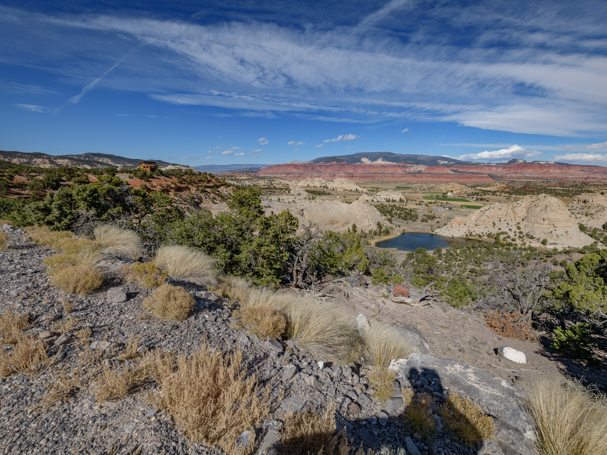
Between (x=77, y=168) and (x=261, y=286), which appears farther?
(x=77, y=168)

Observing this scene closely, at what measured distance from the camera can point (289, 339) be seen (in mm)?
4860

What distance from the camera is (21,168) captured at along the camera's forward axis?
2853 centimetres

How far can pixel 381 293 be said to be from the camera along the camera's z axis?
34.7 feet

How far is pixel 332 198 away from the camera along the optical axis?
2488 inches

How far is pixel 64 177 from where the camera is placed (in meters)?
24.9

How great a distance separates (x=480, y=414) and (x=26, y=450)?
16.9 feet

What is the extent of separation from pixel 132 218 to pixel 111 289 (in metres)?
9.21

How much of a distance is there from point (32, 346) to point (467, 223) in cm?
4511

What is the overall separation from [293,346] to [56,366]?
325cm

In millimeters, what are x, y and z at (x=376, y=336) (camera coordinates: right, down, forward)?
(1679, 2494, 5641)

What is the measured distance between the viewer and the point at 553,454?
3.09 meters

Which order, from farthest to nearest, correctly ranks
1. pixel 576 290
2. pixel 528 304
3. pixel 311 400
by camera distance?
pixel 528 304 → pixel 576 290 → pixel 311 400

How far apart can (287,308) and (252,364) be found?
223 cm

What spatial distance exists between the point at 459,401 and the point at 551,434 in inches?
41.8

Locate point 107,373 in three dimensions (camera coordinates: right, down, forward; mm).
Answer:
(-2197, 1650, 2839)

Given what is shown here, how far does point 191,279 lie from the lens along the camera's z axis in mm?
6822

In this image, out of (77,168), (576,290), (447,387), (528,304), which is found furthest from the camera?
(77,168)

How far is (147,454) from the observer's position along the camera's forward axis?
2.30 metres

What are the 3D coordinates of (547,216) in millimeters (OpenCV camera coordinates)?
(30350, -1335, 30241)

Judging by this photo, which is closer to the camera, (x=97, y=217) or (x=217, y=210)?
(x=97, y=217)

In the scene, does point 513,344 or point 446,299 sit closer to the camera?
point 513,344

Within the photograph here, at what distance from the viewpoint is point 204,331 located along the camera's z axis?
14.1 feet
